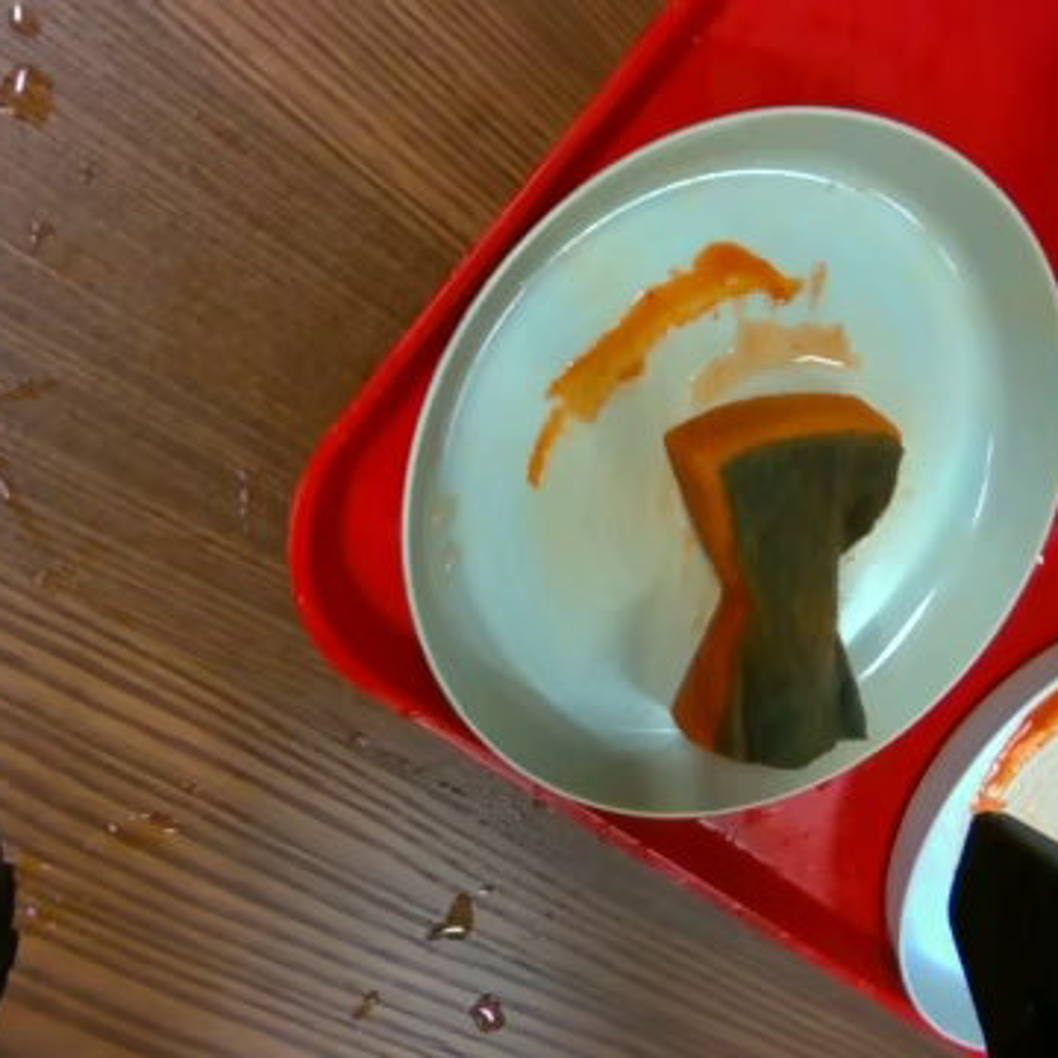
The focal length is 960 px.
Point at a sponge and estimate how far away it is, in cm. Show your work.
Position in the image: (789, 574)
Opposite edges: (783, 398), (795, 768)
Apparent size = √((795 - 783)² + (768 - 398)²) = 370 px
True size ≈ 9.4 cm
Depth = focal length · true size / apparent size = 960 · 9.4 / 370 = 24.4 cm
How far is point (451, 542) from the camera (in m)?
0.24
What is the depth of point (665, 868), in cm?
29.1
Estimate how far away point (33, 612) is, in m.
0.22
